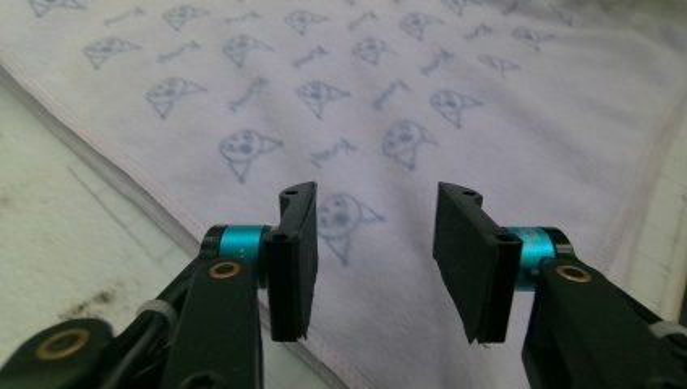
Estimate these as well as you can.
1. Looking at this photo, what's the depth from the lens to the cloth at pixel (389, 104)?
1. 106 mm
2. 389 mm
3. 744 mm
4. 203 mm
4.
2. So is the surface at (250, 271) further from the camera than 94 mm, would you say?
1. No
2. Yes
1.
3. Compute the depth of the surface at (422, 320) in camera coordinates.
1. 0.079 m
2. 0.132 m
2.
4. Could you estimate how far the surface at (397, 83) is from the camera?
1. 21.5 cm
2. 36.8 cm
1.
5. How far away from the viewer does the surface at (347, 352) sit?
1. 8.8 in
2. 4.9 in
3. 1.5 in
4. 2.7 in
2.
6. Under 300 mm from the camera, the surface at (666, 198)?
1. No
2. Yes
2.
